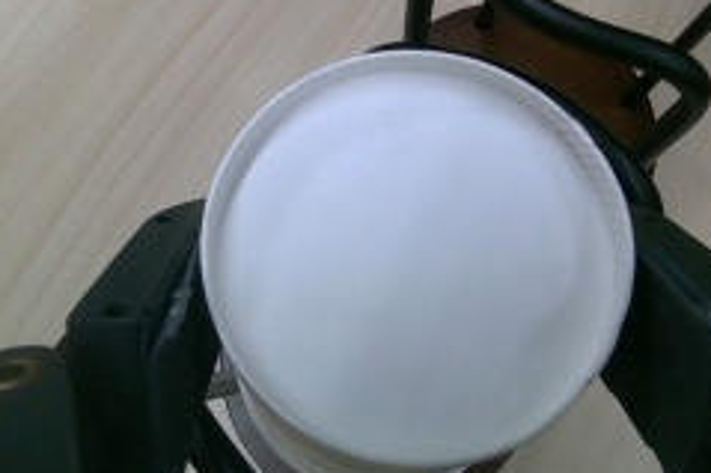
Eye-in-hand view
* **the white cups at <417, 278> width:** 53mm
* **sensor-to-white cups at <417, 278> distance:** 79mm
